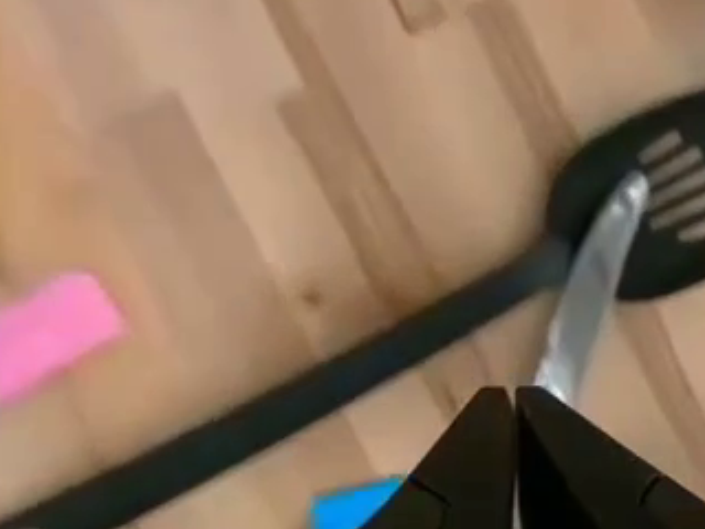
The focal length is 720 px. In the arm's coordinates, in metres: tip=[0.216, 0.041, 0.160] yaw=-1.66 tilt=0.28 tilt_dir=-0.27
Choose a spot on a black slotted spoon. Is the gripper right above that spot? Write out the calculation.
Black slotted spoon: pixel (679, 170)
Going straight down, the gripper lands at: (462, 314)
Error right in the picture: about 0.080 m
Error up in the picture: about 0.053 m
Picture right, in the arm's axes = (cos(yaw), sin(yaw)) = (cos(-1.66), sin(-1.66)) = (-0.089, -0.996)
Picture up, in the arm's axes = (-sin(yaw), cos(yaw)) = (0.996, -0.089)
Move = error right * picture right + error up * picture up = 0.080 * (-0.089, -0.996) + 0.053 * (0.996, -0.089) = (0.046, -0.084) m
Target = tip + move = (0.216, 0.041) + (0.046, -0.084) = (0.262, -0.043) m
Distance to move = sqrt(0.046^2 + (-0.084)^2) = 0.096 m
Lined up (within 0.02 m)? 0.096 >= 0.02, so no
